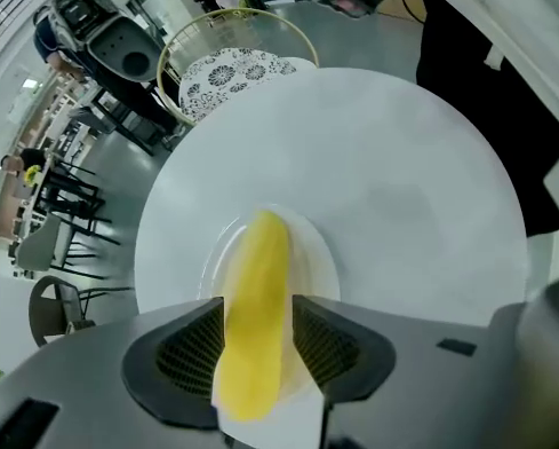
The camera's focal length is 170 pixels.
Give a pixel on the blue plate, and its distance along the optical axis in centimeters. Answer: This photo doesn't show any blue plate.
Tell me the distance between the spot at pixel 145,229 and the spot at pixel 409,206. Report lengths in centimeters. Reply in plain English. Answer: Around 32.8 cm, point to point.
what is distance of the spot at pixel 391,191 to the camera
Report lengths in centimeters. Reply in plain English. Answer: Somewhere near 15.1 cm.
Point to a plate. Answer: 322,261
